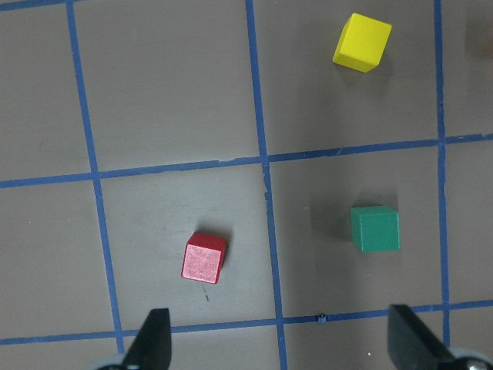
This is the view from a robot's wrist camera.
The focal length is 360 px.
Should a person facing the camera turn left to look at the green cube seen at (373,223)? yes
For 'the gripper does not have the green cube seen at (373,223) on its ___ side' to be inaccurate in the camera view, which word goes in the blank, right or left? right
